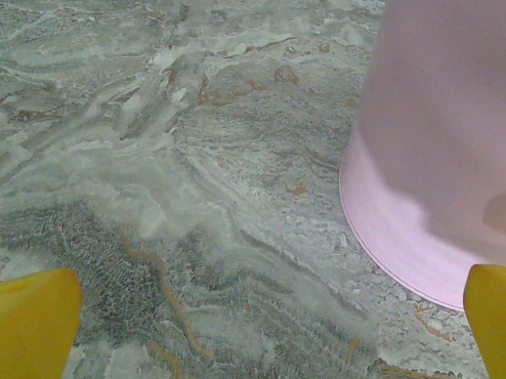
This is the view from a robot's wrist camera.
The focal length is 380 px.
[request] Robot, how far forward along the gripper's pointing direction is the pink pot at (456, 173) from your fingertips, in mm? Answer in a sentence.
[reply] The gripper's remaining advance to be level with the pink pot at (456, 173) is 16 millimetres.
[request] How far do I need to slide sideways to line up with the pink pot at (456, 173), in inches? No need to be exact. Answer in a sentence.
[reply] To line the gripper up with the pink pot at (456, 173), it needs to move 2 inches right.
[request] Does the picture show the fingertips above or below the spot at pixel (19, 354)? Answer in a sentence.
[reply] The fingertips appear above the spot at pixel (19, 354) in the picture.
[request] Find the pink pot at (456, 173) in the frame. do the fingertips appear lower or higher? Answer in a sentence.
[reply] In the frame, the fingertips appear lower than the pink pot at (456, 173).
